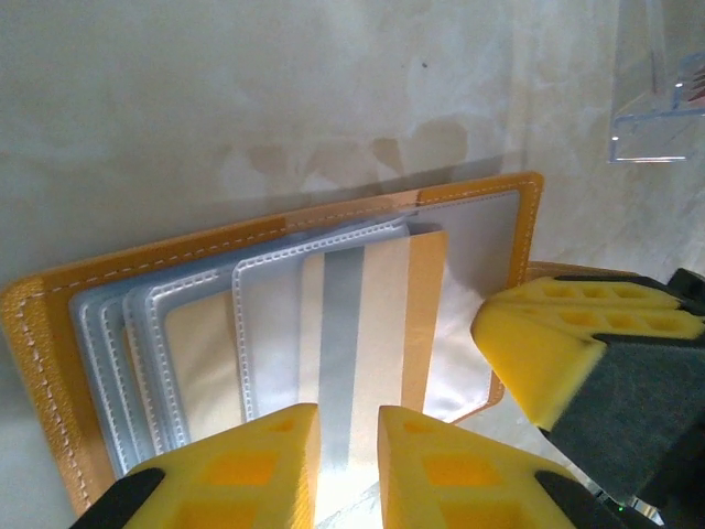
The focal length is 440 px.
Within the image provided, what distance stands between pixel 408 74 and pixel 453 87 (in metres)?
0.019

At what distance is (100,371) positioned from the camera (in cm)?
8.9

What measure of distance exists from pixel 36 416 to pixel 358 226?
0.275ft

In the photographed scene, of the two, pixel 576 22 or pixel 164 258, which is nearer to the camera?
pixel 164 258

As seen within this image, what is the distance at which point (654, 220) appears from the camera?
26.8 cm

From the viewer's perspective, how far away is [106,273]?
85 mm

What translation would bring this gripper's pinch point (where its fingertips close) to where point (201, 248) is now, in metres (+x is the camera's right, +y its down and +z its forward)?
(-0.032, -0.039, 0.001)

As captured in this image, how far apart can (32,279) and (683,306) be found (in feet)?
0.583

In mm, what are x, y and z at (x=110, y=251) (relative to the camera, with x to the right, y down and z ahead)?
(-48, -3, 87)

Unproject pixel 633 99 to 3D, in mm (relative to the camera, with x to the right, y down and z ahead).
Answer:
(130, -76, 193)

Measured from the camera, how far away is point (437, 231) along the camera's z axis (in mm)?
132

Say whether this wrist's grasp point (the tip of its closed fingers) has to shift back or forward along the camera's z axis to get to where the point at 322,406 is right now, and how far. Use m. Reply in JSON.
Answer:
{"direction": "forward", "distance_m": 0.033}

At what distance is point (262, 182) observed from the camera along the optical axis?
10.2 centimetres

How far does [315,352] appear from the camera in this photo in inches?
4.60

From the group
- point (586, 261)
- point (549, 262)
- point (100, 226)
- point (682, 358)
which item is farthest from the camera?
point (586, 261)

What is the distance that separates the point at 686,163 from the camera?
268 millimetres

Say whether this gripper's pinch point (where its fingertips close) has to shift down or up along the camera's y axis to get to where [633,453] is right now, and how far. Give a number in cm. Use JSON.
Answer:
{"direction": "down", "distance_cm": 2.0}

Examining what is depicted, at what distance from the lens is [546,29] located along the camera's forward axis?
0.478 ft

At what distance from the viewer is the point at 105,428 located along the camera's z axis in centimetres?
9.4

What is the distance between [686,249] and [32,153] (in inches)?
16.01

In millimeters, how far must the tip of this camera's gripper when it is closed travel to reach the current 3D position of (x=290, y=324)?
29

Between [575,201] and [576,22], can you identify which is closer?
[576,22]

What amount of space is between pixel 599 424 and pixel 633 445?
1.1 centimetres

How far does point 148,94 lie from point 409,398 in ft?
0.397

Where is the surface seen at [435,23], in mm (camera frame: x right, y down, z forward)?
(25, -67, 117)

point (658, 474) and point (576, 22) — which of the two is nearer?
point (658, 474)

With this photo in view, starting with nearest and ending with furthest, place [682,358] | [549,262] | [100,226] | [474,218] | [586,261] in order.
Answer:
[100,226], [682,358], [474,218], [549,262], [586,261]
